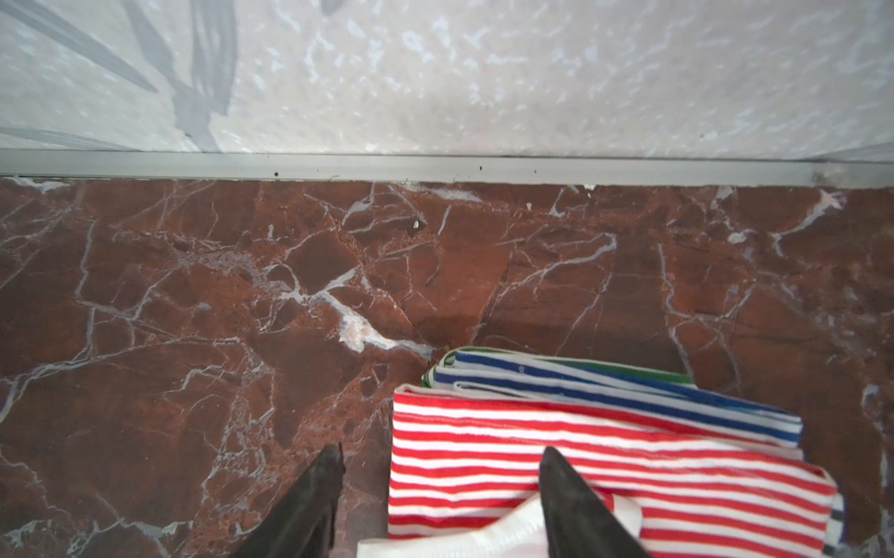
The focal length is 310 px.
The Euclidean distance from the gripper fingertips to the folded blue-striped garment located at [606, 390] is 13 cm.
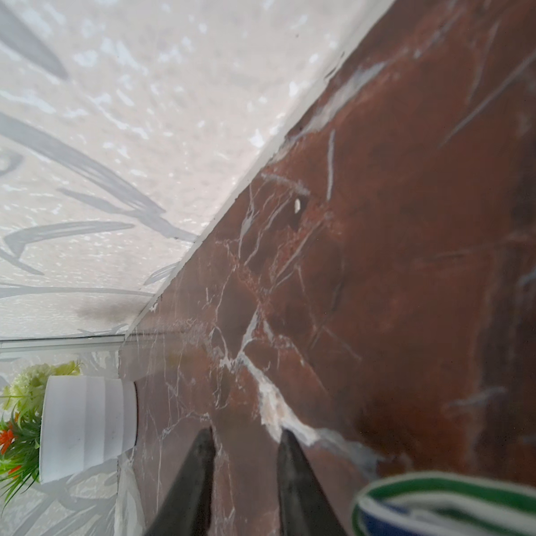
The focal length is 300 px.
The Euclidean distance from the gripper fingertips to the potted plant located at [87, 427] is 39 cm.
